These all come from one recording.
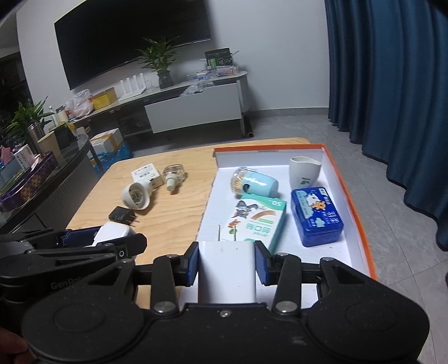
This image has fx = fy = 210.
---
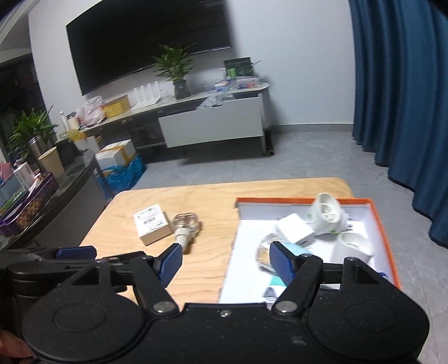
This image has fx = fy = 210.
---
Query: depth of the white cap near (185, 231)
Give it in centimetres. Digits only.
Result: 33.6
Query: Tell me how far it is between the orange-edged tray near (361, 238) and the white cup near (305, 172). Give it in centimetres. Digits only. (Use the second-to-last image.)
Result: 14.0
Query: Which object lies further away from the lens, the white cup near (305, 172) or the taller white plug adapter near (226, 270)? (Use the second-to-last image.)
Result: white cup
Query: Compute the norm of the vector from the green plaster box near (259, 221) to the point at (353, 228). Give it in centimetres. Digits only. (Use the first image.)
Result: 12.9
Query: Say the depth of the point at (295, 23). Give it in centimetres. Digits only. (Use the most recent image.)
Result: 101.0
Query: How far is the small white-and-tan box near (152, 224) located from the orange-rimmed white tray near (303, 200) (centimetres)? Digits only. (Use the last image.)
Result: 26.1
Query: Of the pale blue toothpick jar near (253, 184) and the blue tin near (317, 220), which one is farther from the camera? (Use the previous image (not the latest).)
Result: pale blue toothpick jar
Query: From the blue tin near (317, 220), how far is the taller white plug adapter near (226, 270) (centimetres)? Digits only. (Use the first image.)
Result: 18.0
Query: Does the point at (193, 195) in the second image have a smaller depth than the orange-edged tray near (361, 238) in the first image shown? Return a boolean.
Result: false
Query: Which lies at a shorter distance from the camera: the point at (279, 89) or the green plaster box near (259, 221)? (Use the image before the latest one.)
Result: green plaster box near (259, 221)
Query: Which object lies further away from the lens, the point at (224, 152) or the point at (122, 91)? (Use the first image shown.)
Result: point at (122, 91)
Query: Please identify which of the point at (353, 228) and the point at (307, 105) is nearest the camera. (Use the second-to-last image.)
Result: point at (353, 228)
